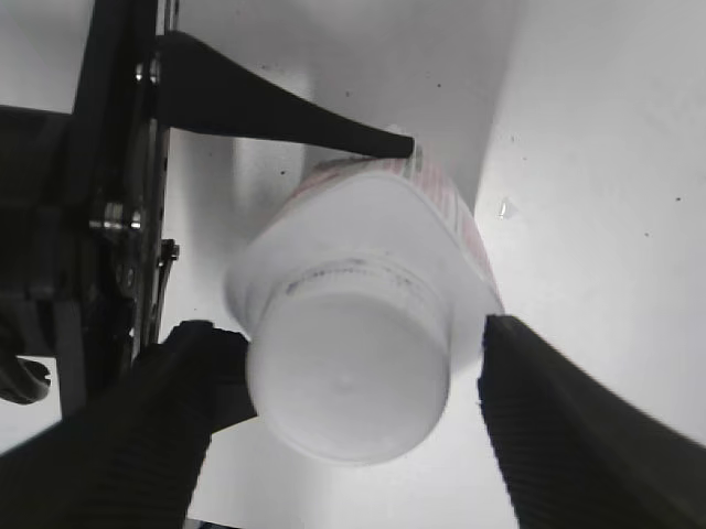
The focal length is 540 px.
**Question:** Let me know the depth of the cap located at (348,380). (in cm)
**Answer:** Roughly 10.6 cm.

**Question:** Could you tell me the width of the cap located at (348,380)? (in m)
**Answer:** Roughly 0.040 m.

